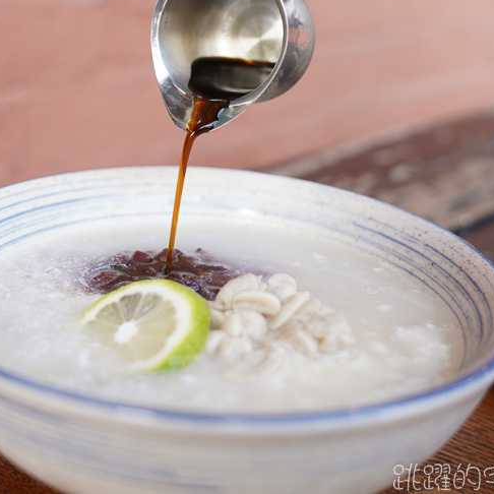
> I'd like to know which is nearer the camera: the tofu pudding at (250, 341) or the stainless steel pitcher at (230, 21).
the tofu pudding
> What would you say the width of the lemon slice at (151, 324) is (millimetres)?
37 millimetres
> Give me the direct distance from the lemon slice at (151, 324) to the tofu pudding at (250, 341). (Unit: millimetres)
29 millimetres
